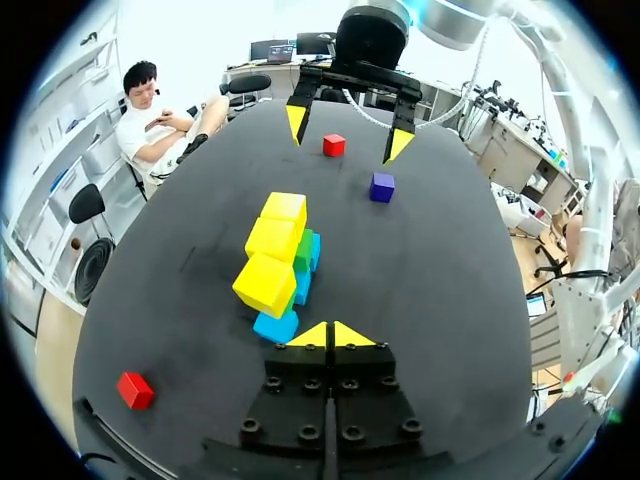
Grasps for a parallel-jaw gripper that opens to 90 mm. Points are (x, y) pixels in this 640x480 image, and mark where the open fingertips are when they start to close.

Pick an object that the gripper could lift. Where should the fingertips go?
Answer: [[363, 188], [396, 195]]

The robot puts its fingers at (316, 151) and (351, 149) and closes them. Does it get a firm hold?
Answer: Yes

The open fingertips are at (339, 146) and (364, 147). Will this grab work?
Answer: No

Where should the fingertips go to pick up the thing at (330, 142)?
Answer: [[320, 142], [349, 156]]

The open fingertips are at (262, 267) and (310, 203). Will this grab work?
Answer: No

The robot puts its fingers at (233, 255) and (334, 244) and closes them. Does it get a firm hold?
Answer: Yes

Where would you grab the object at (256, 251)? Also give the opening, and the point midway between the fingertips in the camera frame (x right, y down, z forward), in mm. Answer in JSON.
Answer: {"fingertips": [[235, 256], [326, 266]], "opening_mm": 78, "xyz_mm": [-42, 14, 169]}

